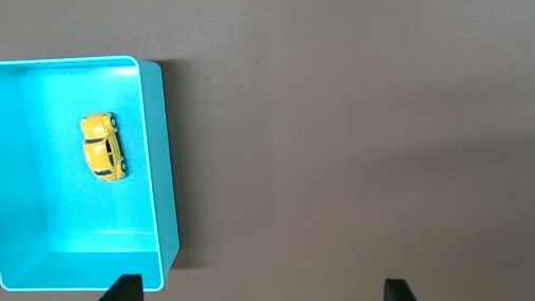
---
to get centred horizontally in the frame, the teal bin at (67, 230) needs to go right.
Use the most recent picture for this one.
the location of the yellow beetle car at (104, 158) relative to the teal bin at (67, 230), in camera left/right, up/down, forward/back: 9.0cm right, 11.8cm up and 6.3cm back
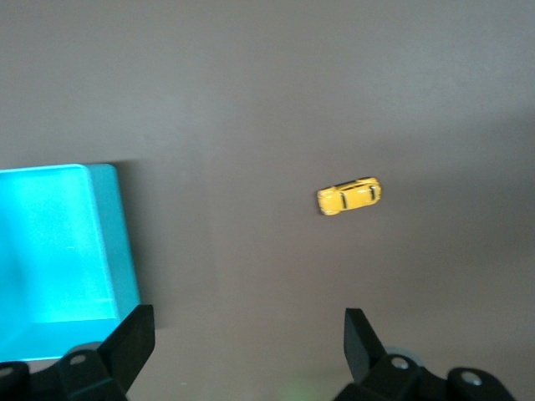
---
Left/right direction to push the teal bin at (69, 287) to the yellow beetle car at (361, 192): right.
